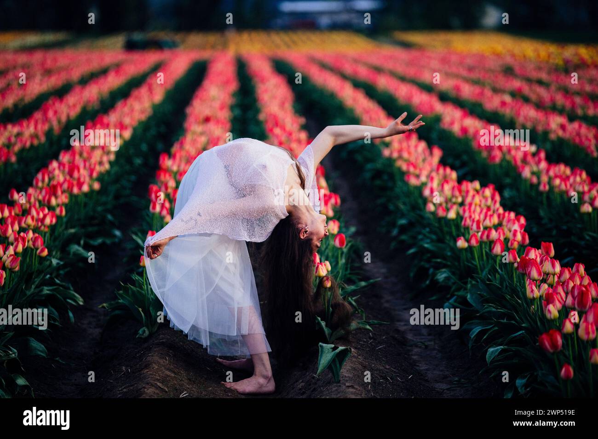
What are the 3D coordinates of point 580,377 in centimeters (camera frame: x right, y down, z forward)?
(138, 78, 301)

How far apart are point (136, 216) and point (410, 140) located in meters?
3.83

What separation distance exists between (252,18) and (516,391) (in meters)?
80.5

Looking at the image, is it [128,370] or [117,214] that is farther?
[117,214]

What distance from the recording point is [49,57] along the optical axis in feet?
85.5

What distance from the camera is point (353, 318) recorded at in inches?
195

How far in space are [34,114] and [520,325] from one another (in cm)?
903

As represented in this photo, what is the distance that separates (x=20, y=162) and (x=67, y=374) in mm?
4567

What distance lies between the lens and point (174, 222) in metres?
3.70

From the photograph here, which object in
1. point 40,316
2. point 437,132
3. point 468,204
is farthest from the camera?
point 437,132

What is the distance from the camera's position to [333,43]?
5294 cm

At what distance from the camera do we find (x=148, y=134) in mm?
11289

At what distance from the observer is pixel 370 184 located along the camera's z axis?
30.7 feet

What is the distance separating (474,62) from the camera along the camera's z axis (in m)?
26.0

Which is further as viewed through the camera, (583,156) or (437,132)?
(437,132)

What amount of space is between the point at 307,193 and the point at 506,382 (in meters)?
1.72

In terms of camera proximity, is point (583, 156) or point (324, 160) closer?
point (583, 156)

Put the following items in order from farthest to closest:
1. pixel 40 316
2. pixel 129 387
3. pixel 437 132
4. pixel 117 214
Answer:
pixel 437 132, pixel 117 214, pixel 40 316, pixel 129 387

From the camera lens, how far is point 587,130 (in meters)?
8.82

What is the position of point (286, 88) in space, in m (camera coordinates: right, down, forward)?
(-0.32, -3.29, 15.47)

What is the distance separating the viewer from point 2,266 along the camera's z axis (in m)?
4.36

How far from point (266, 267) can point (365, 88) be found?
1487cm

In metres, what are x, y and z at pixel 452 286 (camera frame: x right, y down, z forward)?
(1.29, 0.56, 5.16)
